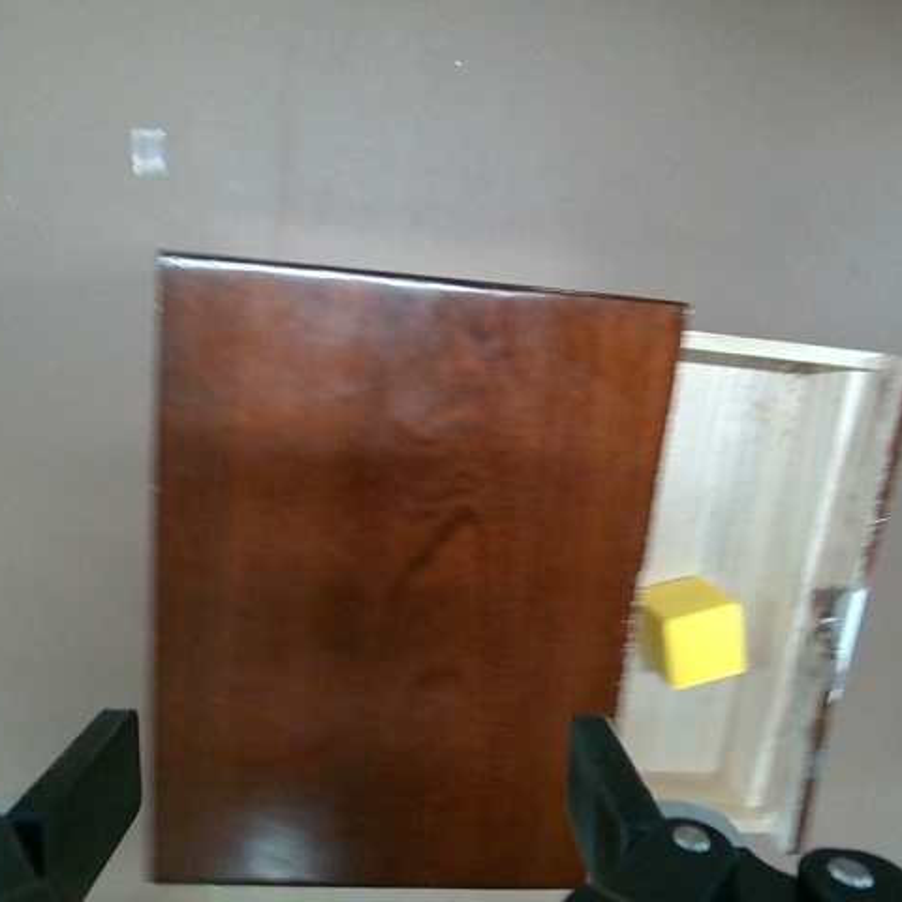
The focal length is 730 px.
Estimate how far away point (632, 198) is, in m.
0.550
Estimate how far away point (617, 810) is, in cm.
11.4
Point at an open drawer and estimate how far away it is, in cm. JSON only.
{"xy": [771, 566], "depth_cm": 48.6}
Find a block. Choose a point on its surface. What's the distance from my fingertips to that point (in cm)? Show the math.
Where the fingertips would meet: at (354, 734), depth ≈ 16.4 cm
Block: at (694, 632), depth ≈ 44.3 cm
Ahead = object depth − fingertip depth = 44.3 − 16.4 = 27.9 cm
Right of the fingertips ≈ 19.0 cm
Down from the fingertips ≈ 4.3 cm
Distance = √(ahead² + right² + down²) = √(27.9² + 19.0² + 4.3²) = 34.0 cm
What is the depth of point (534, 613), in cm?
38.5
